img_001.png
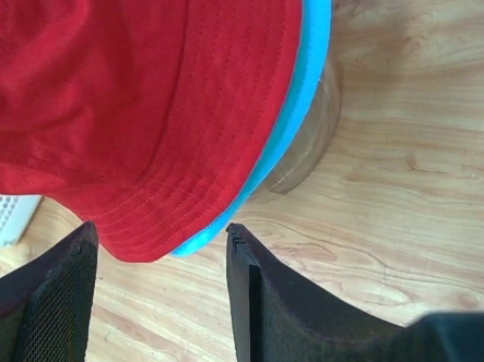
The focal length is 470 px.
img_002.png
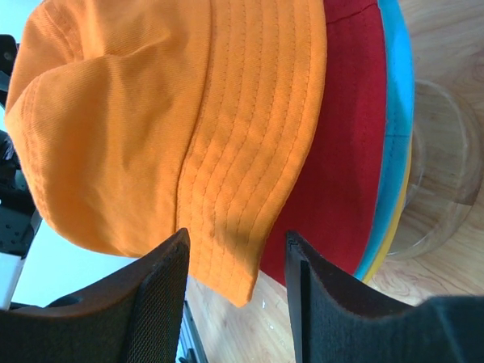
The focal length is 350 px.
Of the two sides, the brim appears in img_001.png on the left.
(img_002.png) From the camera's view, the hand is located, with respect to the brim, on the left.
